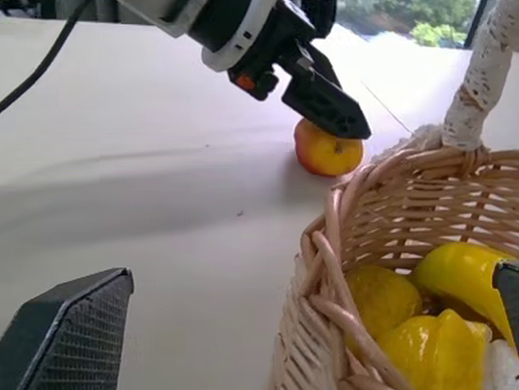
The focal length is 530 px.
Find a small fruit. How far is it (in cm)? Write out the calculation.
Position in the image: (327, 153)
Endpoints: (317, 173), (331, 136)
Span in pixels = √((331 − 317)² + (173 − 136)²) = 40 px
True span ≈ 3.0 cm
Depth = focal length × true span ÷ span in pixels = 530 × 3.0 ÷ 40 = 39.8 cm
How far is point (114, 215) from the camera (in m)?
0.33
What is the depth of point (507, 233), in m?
0.27
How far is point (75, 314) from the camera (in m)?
0.07
